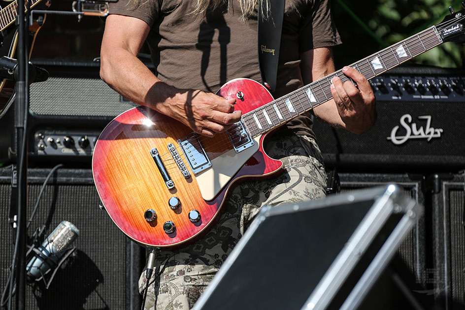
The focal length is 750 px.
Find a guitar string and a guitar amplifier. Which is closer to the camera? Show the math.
Guitar string: at (363, 67), depth ≈ 158.9 cm
Guitar amplifier: at (70, 111), depth ≈ 187.8 cm
Comparison: 158.9 < 187.8
Answer: guitar string
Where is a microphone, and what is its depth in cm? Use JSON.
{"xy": [51, 250], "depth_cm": 176.8}
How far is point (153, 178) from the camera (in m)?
1.515
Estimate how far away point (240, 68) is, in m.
1.581
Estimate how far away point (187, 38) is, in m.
1.577
